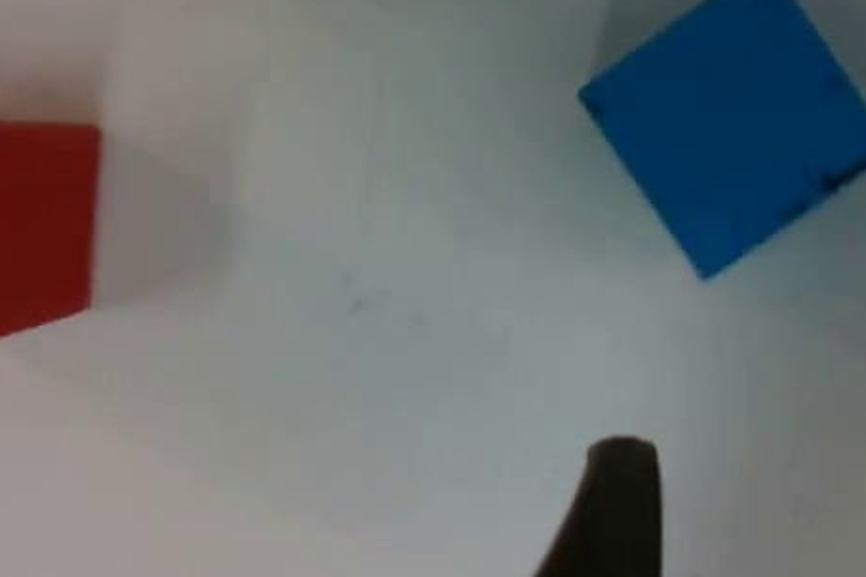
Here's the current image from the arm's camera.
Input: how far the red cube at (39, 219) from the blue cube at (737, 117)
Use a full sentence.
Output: In the real scene, the red cube at (39, 219) and the blue cube at (737, 117) are separated by 6.5 in, point to point.
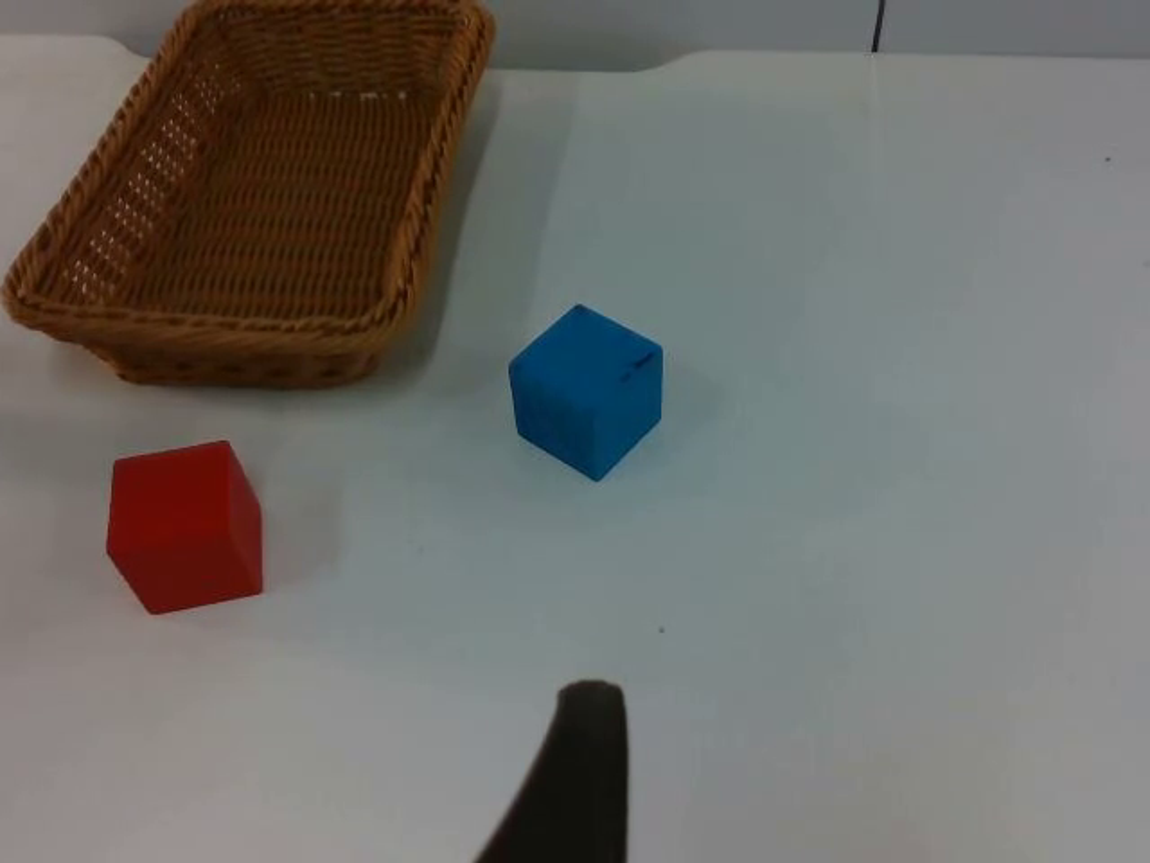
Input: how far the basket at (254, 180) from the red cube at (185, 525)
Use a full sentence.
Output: In the real scene, the basket at (254, 180) and the red cube at (185, 525) are separated by 11.3 in, point to point.
